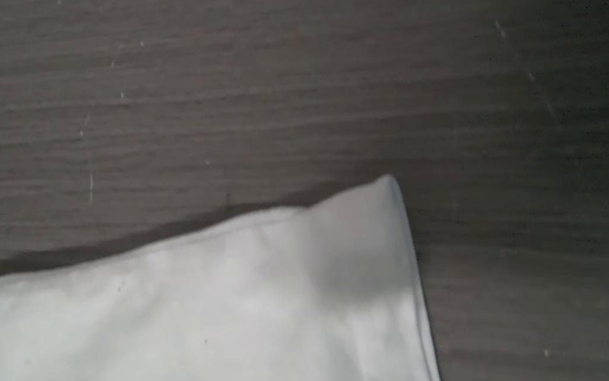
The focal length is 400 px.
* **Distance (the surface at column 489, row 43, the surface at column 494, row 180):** 1.7 inches
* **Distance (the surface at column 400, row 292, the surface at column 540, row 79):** 3.2 inches
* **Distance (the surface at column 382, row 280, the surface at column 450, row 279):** 0.9 inches
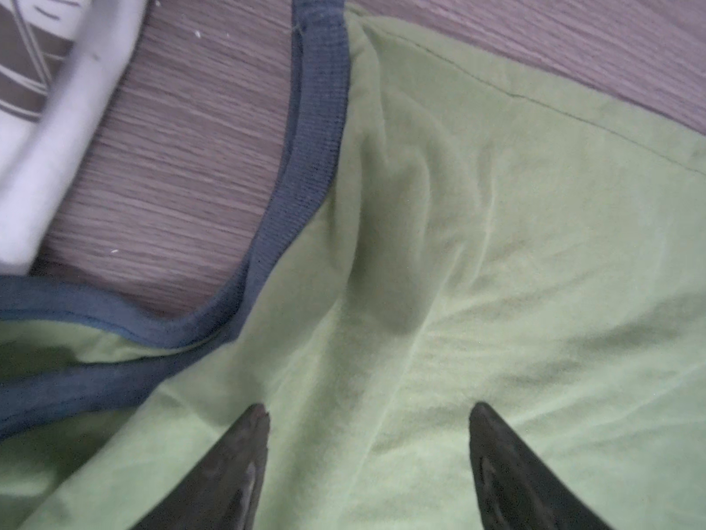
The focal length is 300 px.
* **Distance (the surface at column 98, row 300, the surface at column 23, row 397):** 1.4 inches
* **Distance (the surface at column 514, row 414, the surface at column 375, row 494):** 3.2 inches
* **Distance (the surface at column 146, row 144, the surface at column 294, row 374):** 4.1 inches
